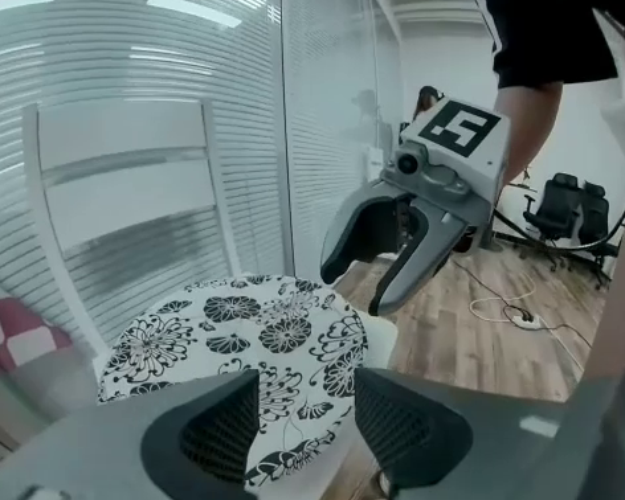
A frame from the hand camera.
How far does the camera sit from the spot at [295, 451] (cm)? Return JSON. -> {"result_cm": 12.7}
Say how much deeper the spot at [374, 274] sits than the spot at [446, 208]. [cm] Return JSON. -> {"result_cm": 122.8}
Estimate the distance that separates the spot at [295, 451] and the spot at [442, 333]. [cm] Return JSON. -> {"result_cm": 98.1}
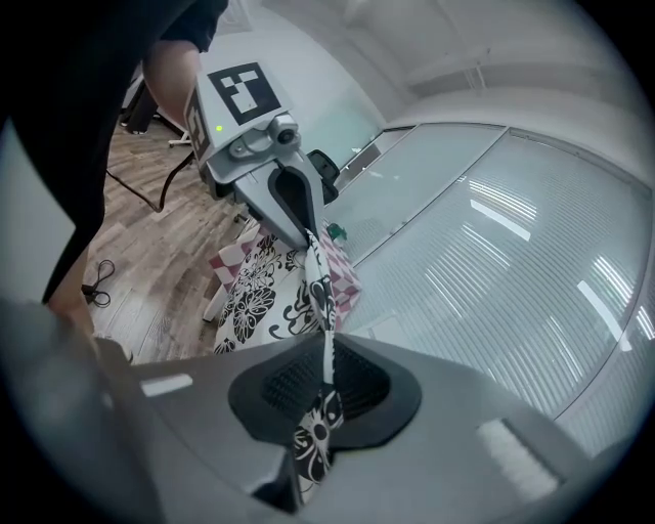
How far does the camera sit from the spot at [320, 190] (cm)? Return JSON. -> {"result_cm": 17.7}
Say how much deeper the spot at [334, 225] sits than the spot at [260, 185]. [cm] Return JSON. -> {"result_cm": 95.3}
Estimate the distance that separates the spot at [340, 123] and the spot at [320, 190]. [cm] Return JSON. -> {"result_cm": 278.3}
